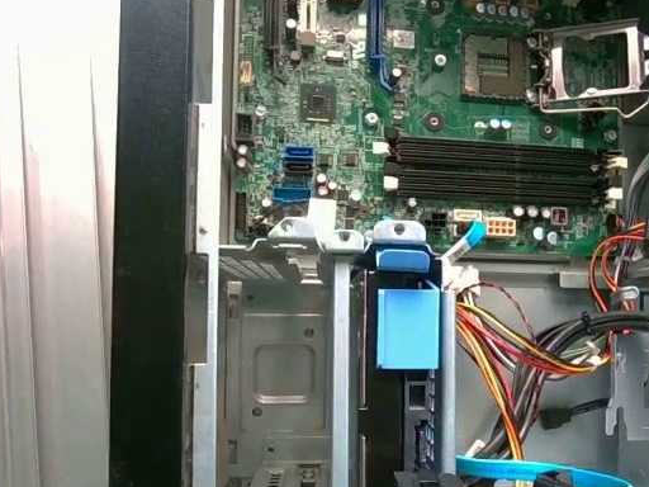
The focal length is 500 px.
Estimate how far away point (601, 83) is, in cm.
32.4
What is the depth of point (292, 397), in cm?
30.7
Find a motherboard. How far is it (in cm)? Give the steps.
Location: (384, 103)
Edge pixels: (233, 123), (616, 123)
Apparent size = 616 − 233 = 383 px
True size ≈ 24.1 cm
Depth = focal length × true size ÷ apparent size = 500 × 24.1 ÷ 383 = 31.5 cm
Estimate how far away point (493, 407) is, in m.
0.327
